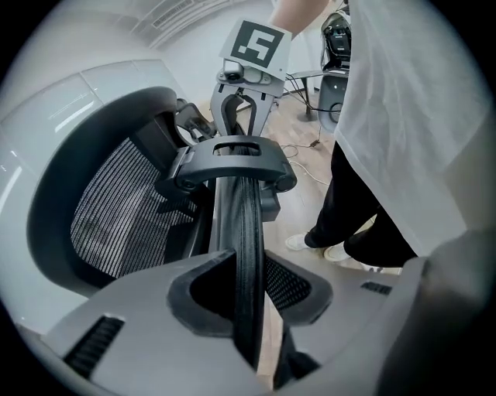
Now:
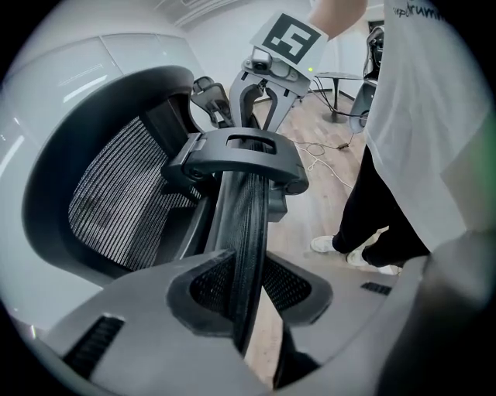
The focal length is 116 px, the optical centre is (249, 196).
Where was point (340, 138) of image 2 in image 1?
[314, 135]
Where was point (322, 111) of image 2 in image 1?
[297, 112]
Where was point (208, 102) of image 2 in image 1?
[186, 120]
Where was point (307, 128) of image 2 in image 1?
[282, 131]
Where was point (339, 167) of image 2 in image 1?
[312, 165]
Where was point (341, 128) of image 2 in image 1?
[315, 126]
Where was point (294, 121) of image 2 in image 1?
[270, 126]
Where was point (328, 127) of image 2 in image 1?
[302, 126]
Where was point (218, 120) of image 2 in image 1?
[197, 136]
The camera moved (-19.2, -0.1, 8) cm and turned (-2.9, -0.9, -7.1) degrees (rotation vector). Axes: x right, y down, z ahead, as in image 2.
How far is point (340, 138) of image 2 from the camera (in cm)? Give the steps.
Same point in image 1: (314, 135)
Lens distortion: too large to triangulate
Depth by eye ≈ 113.6 cm
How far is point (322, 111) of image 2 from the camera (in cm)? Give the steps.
Same point in image 1: (297, 112)
Lens distortion: too large to triangulate
Depth by eye ≈ 156.1 cm
